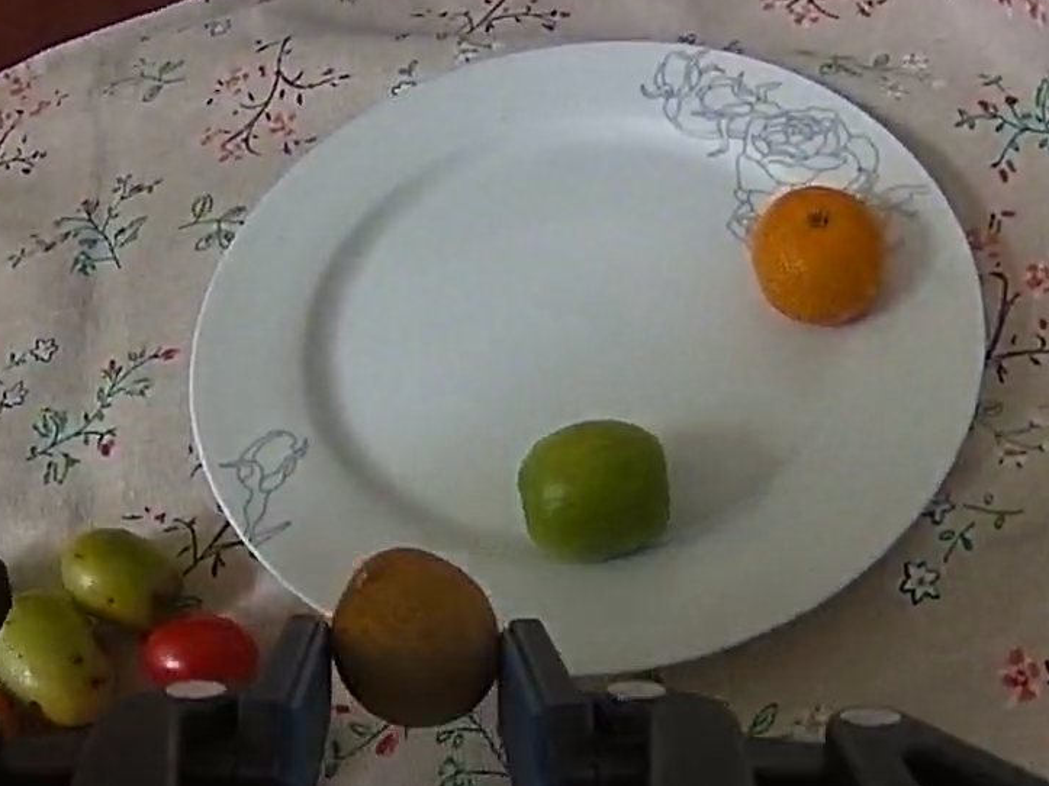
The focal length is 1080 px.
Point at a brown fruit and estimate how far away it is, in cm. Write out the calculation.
Pixel: (418, 641)
Opposite edges: (414, 548), (414, 727)
Apparent span = 727 - 548 = 179 px
Physical span ≈ 2.4 cm
Distance from the camera = focal length * physical span / apparent span = 1080 * 2.4 / 179 = 14.5 cm
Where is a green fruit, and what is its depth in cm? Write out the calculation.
Pixel: (595, 490)
Opposite edges: (518, 490), (669, 490)
Apparent span = 669 - 518 = 151 px
Physical span ≈ 3.2 cm
Distance from the camera = focal length * physical span / apparent span = 1080 * 3.2 / 151 = 22.9 cm
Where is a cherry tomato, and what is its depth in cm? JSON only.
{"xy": [208, 647], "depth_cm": 23.7}
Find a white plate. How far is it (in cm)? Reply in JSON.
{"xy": [514, 248], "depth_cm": 29.9}
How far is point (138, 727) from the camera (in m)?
0.091
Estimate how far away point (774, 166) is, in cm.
28.9
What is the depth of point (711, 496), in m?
0.238
